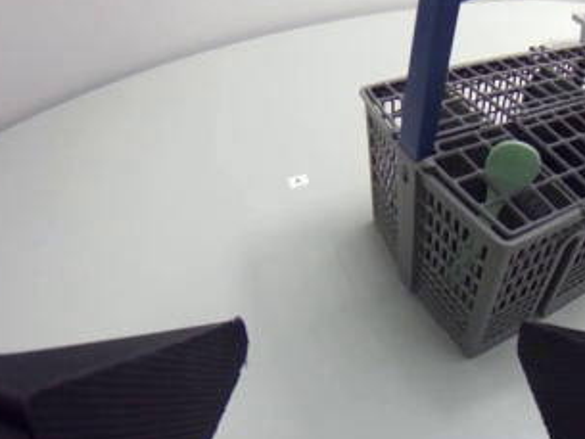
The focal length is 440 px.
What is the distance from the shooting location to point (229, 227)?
36.9cm

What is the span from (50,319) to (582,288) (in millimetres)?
421

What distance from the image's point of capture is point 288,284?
317 mm

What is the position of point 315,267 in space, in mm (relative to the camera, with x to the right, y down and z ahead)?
(17, 36, 323)

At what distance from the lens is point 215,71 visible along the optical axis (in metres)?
0.590

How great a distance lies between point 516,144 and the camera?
0.535 ft

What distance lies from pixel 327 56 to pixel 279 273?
1.193 feet

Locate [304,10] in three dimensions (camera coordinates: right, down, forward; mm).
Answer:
(6, -343, 660)

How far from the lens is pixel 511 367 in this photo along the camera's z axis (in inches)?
9.36

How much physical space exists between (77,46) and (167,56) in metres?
0.156

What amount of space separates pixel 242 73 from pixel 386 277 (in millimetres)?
382

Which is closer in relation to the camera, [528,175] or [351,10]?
[528,175]

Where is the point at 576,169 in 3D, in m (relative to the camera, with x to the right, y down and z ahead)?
(0.140, -0.026, 0.183)

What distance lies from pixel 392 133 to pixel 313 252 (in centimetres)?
13.6

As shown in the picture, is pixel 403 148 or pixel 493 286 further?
pixel 403 148

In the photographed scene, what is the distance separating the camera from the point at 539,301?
0.782 ft

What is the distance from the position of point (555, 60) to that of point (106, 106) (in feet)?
1.869

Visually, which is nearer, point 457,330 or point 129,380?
point 129,380

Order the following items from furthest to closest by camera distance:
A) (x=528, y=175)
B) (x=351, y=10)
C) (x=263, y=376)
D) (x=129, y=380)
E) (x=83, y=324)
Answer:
(x=351, y=10), (x=83, y=324), (x=263, y=376), (x=528, y=175), (x=129, y=380)

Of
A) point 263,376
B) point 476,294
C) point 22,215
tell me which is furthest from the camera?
point 22,215

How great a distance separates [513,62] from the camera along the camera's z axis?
275 millimetres

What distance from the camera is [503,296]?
202 millimetres

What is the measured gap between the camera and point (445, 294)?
241mm
